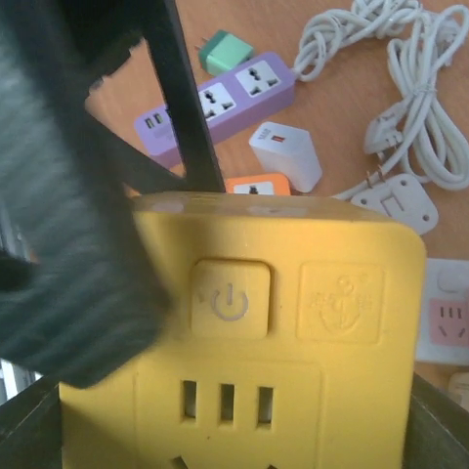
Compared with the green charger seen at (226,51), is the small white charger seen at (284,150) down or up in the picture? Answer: down
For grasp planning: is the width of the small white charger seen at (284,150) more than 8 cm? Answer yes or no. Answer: no
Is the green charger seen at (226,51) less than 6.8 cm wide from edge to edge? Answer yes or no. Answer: yes
